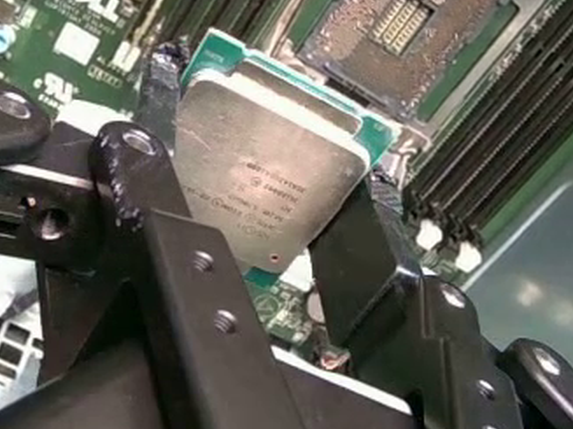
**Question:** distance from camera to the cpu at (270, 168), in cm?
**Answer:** Relative to the camera, the cpu at (270, 168) sits at a depth of 14.5 centimetres.

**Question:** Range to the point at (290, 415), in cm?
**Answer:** The point at (290, 415) sits 7.1 centimetres from the camera.

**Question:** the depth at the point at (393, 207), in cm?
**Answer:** The photo places the point at (393, 207) at a depth of 15.0 centimetres.

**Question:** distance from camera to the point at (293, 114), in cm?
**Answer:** The distance between the lens and the point at (293, 114) is 14.0 centimetres.

